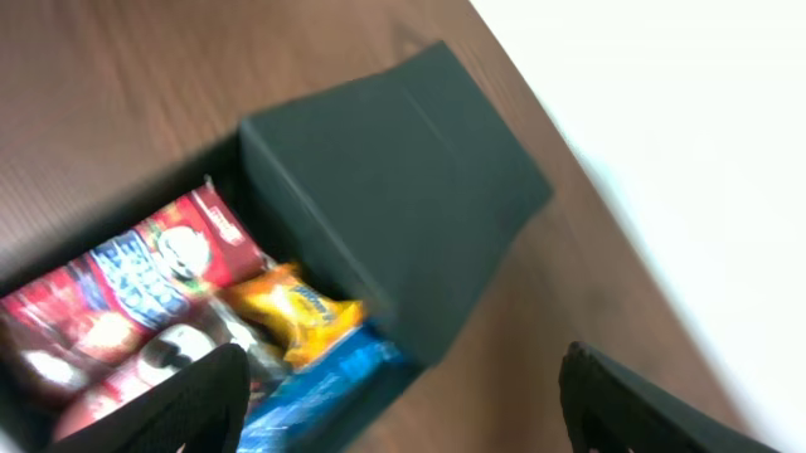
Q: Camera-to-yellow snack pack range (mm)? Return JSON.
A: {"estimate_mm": 261}
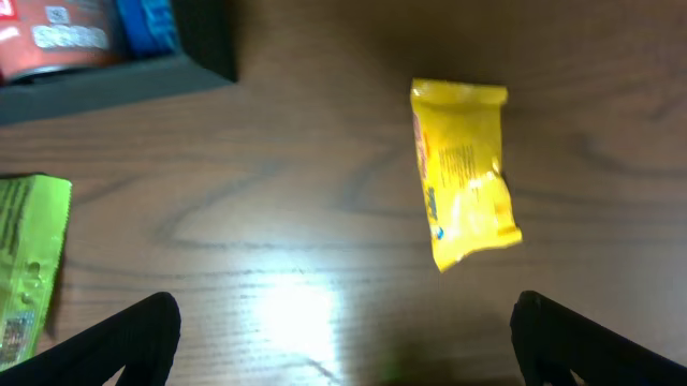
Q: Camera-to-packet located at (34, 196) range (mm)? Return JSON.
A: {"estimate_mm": 247}
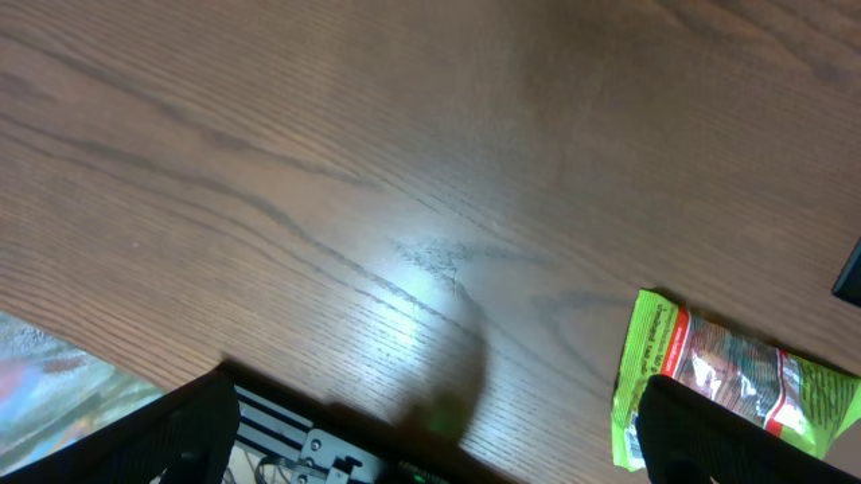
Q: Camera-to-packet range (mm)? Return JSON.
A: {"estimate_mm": 292}
